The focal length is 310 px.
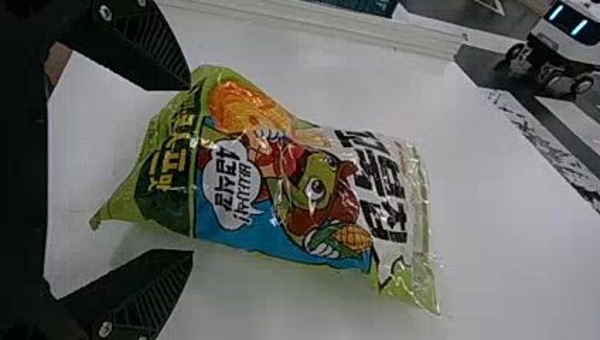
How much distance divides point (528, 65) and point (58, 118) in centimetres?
414.8

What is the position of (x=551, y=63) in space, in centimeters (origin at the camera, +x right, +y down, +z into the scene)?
(233.8, -100.4, 289.2)

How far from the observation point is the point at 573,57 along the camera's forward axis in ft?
9.06

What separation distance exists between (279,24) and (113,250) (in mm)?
407

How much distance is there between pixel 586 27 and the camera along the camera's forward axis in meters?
2.60

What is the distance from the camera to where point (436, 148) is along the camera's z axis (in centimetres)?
37.8

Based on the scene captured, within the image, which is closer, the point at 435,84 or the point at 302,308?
the point at 302,308

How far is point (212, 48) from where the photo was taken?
15.28 inches

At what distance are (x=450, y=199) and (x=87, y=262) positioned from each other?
1.044 ft

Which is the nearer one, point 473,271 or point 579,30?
point 473,271

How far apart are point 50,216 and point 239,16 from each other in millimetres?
376

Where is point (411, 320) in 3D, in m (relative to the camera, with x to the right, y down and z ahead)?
(0.077, 0.110, 0.221)

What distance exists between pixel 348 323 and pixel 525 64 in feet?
13.30

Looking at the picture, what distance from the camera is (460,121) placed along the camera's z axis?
0.44 m

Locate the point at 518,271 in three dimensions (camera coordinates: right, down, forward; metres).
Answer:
(0.198, 0.095, 0.281)

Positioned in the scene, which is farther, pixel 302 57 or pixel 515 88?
pixel 515 88

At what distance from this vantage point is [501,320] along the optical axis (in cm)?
24.1

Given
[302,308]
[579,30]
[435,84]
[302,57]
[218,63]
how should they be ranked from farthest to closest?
[579,30], [435,84], [302,57], [218,63], [302,308]

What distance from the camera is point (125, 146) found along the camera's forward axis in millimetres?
253

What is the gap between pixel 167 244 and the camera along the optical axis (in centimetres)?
21.0

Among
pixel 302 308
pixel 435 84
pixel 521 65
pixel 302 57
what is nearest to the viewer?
pixel 302 308

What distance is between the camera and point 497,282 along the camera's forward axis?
0.870 ft

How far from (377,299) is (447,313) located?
5.8cm
